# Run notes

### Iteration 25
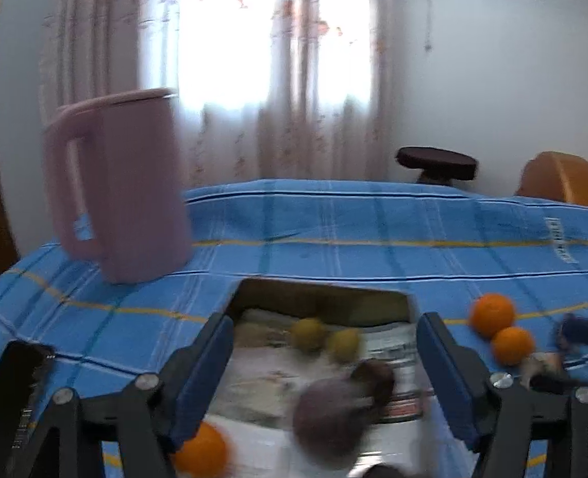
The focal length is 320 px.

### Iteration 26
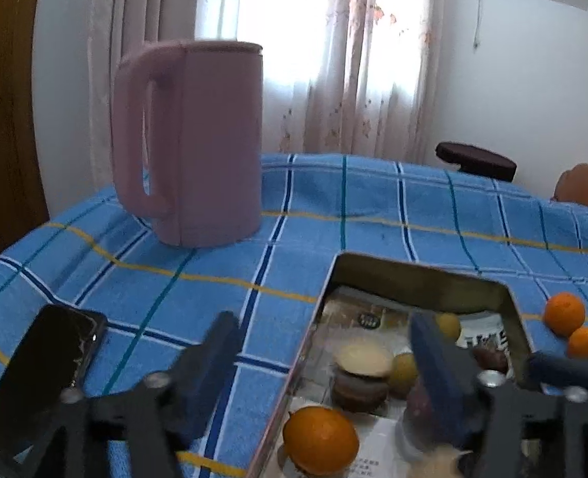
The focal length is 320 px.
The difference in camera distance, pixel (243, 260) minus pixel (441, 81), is -1836 mm.
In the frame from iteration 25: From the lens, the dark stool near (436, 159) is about 1899 mm away.
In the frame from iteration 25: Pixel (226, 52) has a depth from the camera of 1043 mm.
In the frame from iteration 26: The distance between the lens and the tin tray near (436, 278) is 232 mm.
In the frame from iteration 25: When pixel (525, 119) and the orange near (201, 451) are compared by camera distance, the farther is pixel (525, 119).
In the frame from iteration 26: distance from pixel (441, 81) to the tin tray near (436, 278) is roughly 2564 mm
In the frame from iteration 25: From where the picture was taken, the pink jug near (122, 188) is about 297 mm away.
